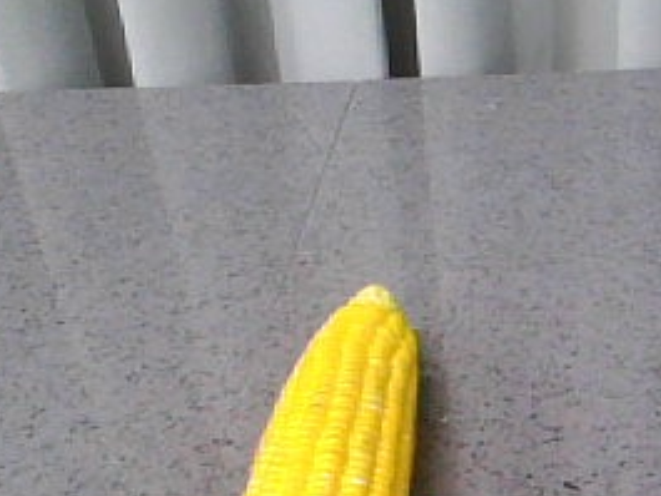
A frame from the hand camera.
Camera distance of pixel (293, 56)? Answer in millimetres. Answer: Looks like 740mm.
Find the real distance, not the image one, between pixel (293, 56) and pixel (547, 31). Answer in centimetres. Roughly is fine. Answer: Estimated: 15cm.
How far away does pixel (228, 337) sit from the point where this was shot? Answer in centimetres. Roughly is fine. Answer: Looks like 50cm.
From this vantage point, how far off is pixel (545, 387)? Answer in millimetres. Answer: Depth: 443mm.
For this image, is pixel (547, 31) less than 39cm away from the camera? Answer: No.
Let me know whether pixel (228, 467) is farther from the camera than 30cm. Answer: Yes.
